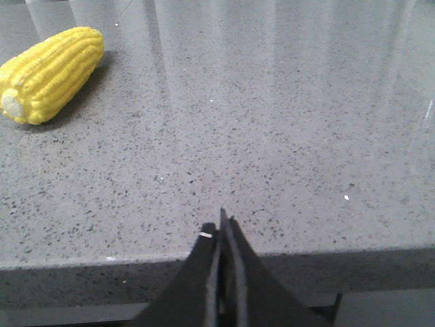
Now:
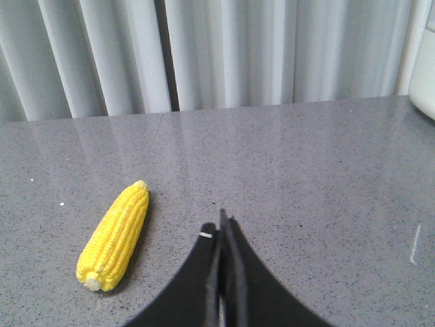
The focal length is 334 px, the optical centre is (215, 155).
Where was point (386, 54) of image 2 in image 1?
out of view
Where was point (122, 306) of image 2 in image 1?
[55, 140]
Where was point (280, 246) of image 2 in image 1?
[272, 87]
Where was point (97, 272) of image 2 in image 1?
[16, 87]
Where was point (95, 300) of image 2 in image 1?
[20, 136]
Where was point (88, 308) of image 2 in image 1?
[9, 143]
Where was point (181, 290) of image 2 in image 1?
on the gripper
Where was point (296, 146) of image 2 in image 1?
[292, 15]
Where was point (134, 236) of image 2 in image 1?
[78, 69]
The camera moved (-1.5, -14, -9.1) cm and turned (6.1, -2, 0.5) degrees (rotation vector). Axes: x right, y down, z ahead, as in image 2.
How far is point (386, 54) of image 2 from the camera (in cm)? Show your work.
Match in image 1: out of view, so can't triangulate
Depth ≈ 74.6 cm
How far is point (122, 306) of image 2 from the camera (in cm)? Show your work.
Match in image 1: (55, 140)
Lens distortion: small
With the camera's turn undone = (55, 140) rotated by (-6.1, 2, -0.5) degrees = (69, 177)
Parallax in y = 177 - 306 = -129 px
Pixels from centre = 177 - 155 = 22 px
Depth = (focal length × move down - pixels from centre × move ahead) / parallax = (334 × (-14) - 22 × (-9.1)) / (-129) = (-4676 - (-200.2)) / (-129) = -4475.8 / (-129) = 34.7 cm
